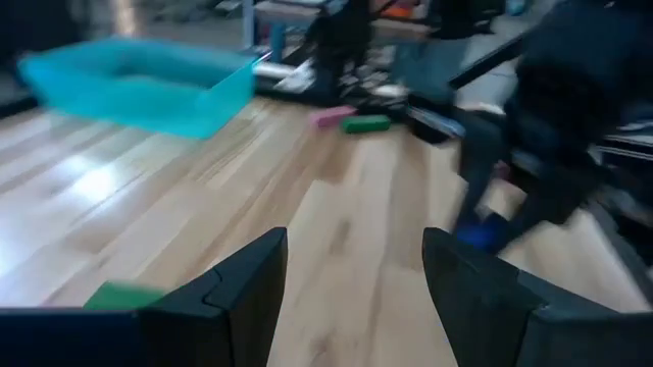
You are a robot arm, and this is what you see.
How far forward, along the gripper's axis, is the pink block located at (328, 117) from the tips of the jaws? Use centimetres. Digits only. 40.4
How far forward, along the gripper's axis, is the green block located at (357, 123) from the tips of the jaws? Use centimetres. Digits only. 39.1
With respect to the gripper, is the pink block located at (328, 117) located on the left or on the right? left
